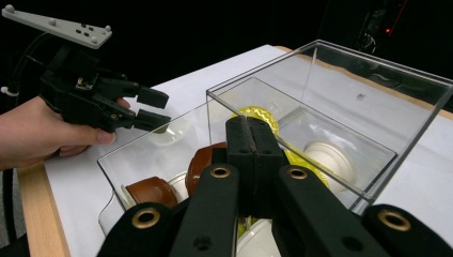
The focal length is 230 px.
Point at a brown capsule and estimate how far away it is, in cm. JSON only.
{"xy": [152, 190], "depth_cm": 18.3}
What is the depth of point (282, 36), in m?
1.420
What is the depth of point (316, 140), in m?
0.212
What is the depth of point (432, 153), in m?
0.302
